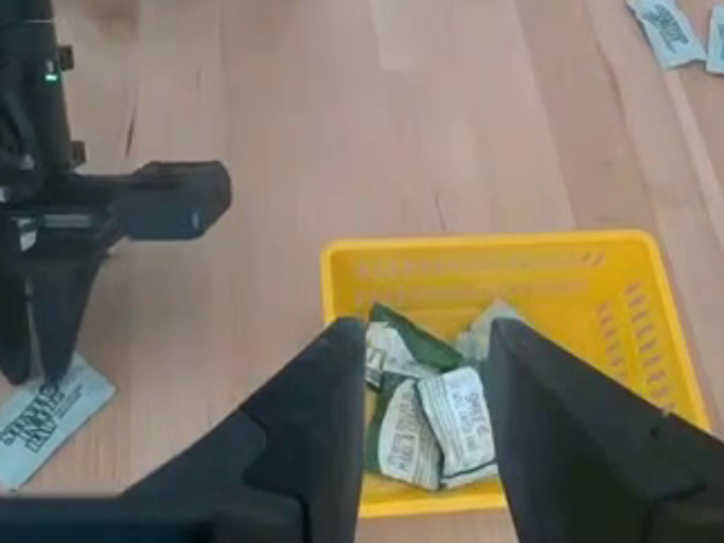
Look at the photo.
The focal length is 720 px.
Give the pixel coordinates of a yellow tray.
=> x=622, y=296
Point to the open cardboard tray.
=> open cardboard tray not found
